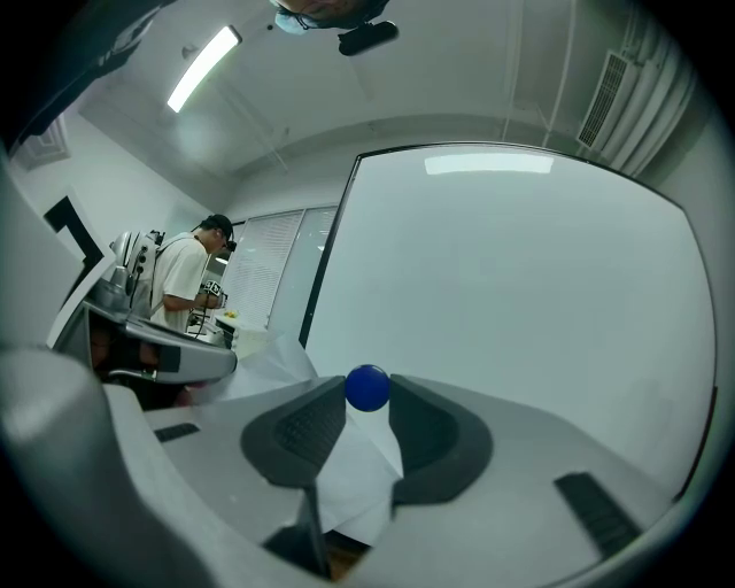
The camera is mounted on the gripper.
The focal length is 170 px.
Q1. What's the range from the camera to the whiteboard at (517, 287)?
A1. 20.9cm.

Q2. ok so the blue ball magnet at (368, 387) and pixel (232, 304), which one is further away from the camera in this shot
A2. Pixel (232, 304).

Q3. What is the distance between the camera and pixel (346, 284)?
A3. 31.3cm.

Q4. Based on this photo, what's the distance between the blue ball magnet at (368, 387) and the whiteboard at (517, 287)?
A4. 25.5cm.

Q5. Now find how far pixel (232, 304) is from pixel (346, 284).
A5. 206.7cm.

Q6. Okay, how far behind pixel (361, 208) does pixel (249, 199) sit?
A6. 193.3cm.

